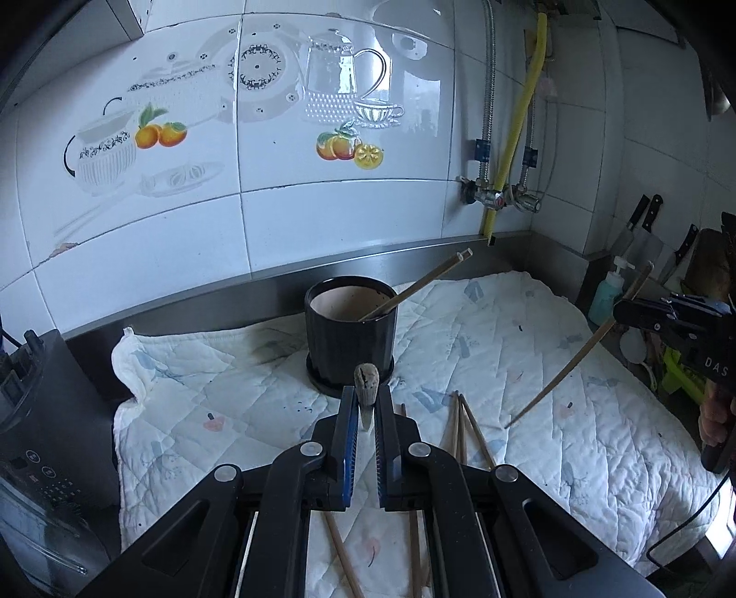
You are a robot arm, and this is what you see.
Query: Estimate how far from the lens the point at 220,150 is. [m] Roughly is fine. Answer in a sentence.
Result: The point at 220,150 lies at roughly 0.25m from the camera.
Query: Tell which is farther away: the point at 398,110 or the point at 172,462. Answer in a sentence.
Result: Depth comparison of the point at 398,110 and the point at 172,462: the farther is the point at 398,110.
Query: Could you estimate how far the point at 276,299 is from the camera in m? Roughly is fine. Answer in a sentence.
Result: Relative to the camera, the point at 276,299 sits at a depth of 0.36m.
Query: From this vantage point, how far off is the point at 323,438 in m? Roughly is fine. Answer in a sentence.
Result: The distance from the camera to the point at 323,438 is 0.09m.
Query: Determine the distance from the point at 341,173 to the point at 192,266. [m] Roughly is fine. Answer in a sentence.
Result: The vector from the point at 341,173 to the point at 192,266 has a length of 0.23m.
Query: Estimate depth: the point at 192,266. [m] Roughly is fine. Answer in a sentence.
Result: In this image, the depth of the point at 192,266 is roughly 0.30m.
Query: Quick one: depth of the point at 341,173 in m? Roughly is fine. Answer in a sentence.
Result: From the viewpoint of this photo, the point at 341,173 is 0.34m away.
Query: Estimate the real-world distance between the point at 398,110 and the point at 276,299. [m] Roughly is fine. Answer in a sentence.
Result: As the crow flies, the point at 398,110 to the point at 276,299 is 0.32m.
